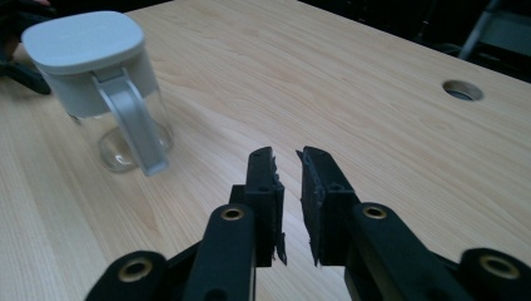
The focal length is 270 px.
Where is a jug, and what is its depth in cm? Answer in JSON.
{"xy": [85, 50], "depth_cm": 17.9}
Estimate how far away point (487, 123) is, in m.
0.316
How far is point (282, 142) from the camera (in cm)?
29.0
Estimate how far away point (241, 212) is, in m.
0.071
